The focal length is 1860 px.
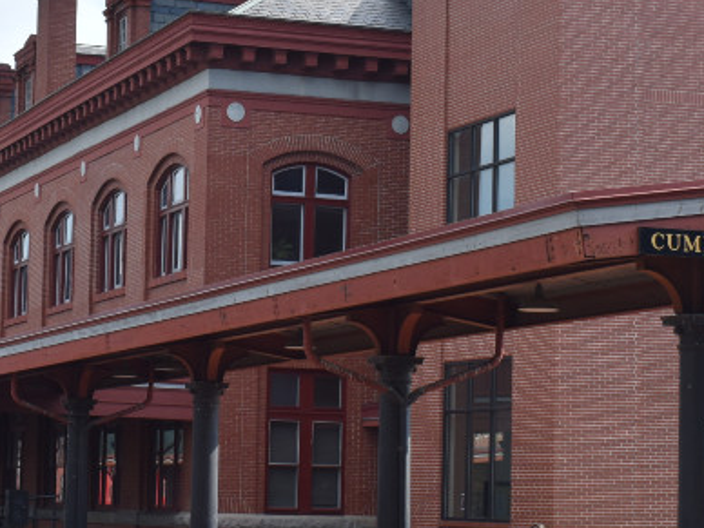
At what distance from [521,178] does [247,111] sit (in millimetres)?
7467

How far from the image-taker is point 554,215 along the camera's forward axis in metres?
14.3

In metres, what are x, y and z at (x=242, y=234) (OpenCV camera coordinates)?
(-2.09, -0.55, 35.35)

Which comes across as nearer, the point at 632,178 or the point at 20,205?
the point at 632,178

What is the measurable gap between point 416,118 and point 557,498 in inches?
302

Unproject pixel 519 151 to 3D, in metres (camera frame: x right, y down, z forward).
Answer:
(2.69, -1.80, 29.96)

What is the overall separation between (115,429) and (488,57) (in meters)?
13.4

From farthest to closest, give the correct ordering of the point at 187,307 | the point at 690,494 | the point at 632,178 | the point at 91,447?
the point at 91,447 → the point at 632,178 → the point at 187,307 → the point at 690,494

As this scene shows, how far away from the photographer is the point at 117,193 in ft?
132

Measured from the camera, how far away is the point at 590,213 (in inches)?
552

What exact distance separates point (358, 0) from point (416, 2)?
4.28m

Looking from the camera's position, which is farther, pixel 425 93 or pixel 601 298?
pixel 425 93

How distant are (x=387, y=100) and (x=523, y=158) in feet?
23.1

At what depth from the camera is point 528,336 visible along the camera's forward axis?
29613 millimetres

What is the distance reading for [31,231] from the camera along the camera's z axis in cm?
4506

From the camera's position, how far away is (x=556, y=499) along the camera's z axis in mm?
28604

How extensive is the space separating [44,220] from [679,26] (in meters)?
19.3

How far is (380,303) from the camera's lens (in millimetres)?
17824

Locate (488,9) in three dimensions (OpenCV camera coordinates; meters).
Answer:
(2.27, -4.22, 31.02)

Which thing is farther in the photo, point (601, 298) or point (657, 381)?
point (657, 381)

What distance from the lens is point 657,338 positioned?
1167 inches

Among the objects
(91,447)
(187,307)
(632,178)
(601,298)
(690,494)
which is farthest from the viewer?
(91,447)

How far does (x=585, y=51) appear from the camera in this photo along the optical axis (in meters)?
29.3
